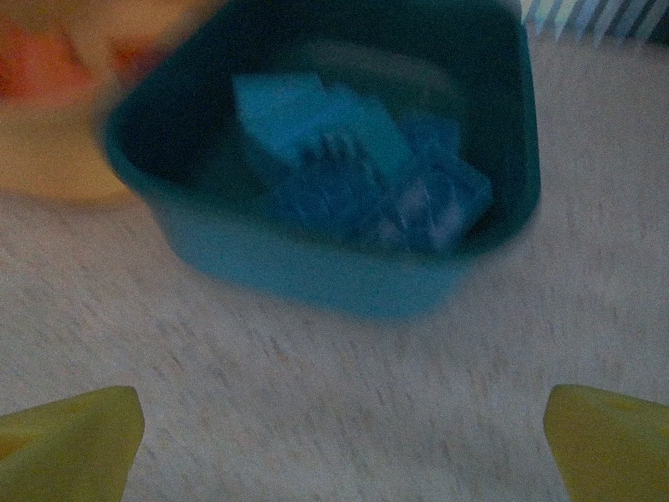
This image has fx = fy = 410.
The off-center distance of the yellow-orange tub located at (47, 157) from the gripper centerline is 0.125 meters left.
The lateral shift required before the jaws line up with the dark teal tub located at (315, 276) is 0.009 meters left.
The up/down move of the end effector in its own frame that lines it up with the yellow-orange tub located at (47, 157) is 0.033 meters up.
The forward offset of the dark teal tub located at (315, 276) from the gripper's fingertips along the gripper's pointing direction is 0.059 meters.
